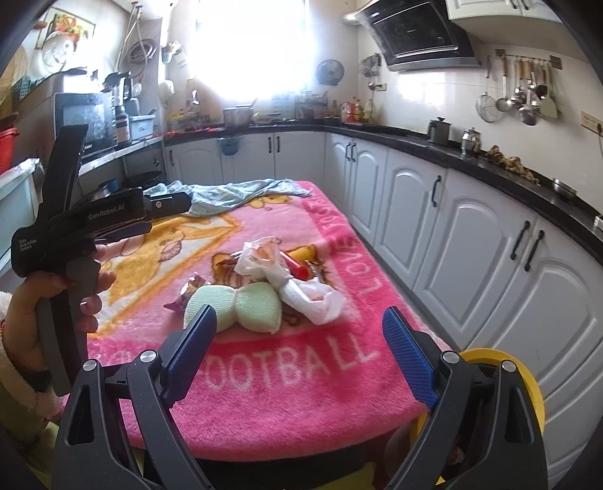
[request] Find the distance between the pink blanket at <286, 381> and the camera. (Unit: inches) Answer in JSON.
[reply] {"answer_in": 9.0}
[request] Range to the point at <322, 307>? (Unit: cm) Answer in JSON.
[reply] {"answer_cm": 26.6}
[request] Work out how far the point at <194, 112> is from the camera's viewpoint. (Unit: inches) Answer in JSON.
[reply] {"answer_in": 63.5}
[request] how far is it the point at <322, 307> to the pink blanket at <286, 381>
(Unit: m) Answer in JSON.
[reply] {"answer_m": 0.097}
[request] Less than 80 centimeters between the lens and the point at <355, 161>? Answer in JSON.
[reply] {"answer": false}
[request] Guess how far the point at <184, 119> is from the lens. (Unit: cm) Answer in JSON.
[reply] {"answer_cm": 166.4}
